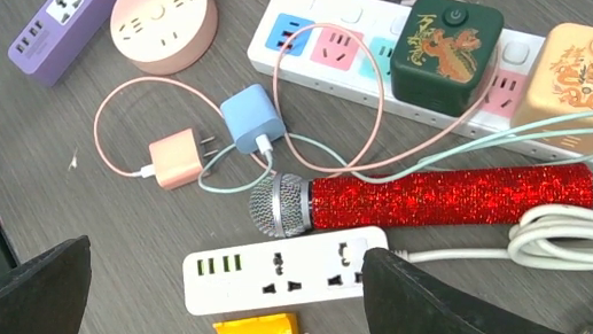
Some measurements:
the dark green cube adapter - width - 0.060m.
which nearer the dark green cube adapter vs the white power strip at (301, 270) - The dark green cube adapter.
